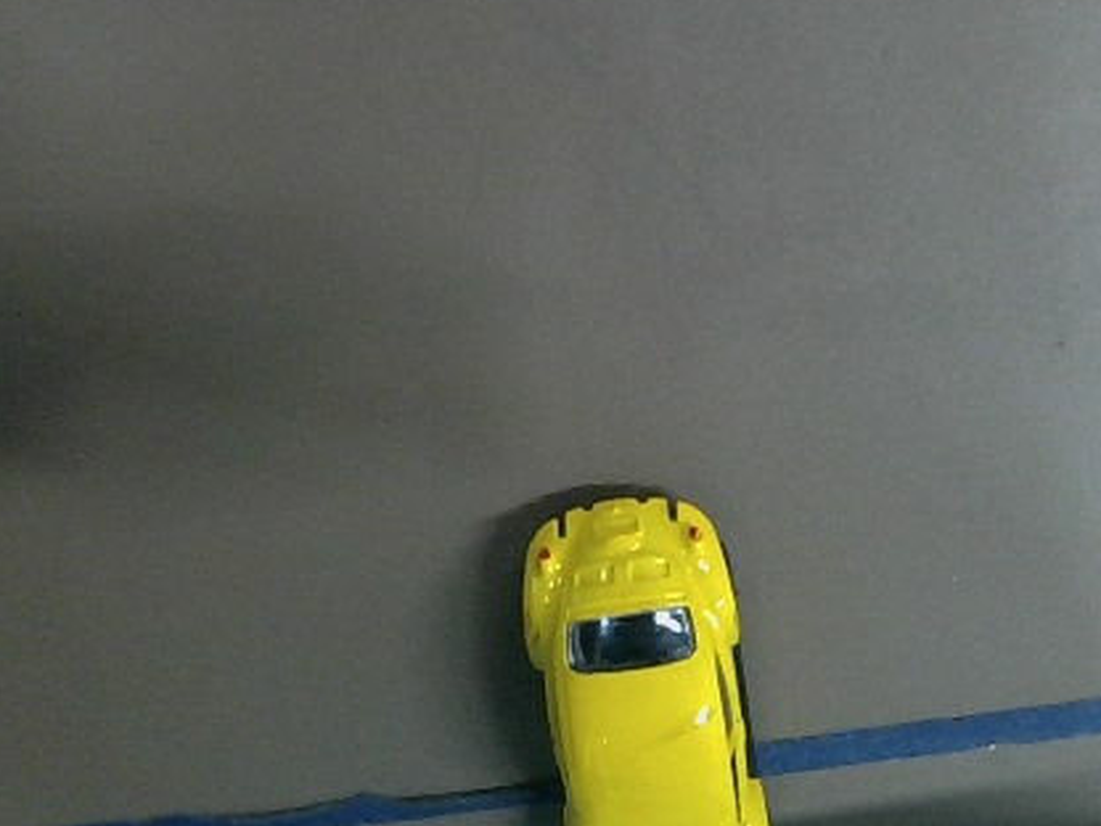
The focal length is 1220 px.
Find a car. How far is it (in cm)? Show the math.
Location: (633, 636)
Opposite edges: (551, 729), (745, 701)
Span in pixels = √((745 - 551)² + (729 - 701)²) = 196 px
Actual span ≈ 4.1 cm
Distance = focal length · actual span / span in pixels = 1220 · 4.1 / 196 = 25.5 cm
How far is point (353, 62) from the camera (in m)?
0.24
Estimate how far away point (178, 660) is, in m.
0.28
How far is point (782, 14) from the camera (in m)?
0.24
